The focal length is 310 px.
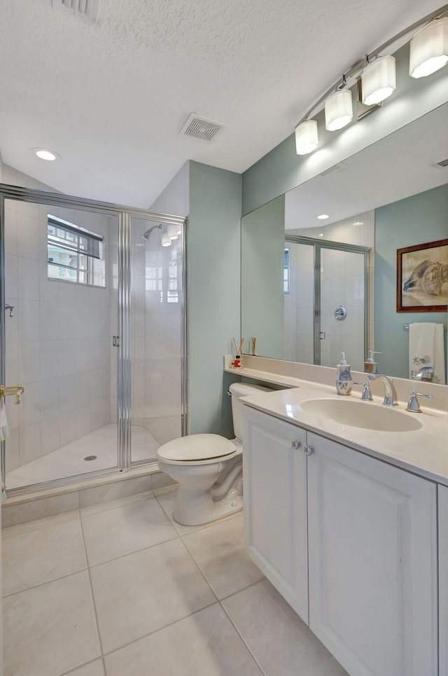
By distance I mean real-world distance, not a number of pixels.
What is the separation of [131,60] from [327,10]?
0.85m

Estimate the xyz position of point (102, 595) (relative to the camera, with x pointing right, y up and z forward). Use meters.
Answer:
(-0.53, -1.12, 1.37)

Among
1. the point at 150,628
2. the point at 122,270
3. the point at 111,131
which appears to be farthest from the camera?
the point at 122,270

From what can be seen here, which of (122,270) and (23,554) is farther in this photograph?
(122,270)

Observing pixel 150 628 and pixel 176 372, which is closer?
pixel 150 628

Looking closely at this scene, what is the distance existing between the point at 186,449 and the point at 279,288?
1242mm

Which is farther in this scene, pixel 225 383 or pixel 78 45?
pixel 225 383

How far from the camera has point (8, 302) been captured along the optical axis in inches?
86.7

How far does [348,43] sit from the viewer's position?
1.33 meters

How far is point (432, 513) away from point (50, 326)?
268 centimetres

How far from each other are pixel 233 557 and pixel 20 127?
107 inches

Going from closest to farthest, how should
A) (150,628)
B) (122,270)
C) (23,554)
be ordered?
(150,628) → (23,554) → (122,270)

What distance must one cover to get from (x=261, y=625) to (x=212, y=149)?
102 inches

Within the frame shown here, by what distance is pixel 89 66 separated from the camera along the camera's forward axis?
1.45m

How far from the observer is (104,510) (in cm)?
202

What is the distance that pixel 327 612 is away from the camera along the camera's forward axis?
1.01 meters

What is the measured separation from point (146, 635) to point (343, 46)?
2.52m

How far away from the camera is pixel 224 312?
248cm

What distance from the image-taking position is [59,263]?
8.57 feet

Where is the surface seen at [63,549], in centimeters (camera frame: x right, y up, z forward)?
(-85, -112, 166)

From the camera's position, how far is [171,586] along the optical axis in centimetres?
141

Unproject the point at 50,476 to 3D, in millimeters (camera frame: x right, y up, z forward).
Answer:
(-1206, -956, 2170)

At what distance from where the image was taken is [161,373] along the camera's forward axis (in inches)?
102
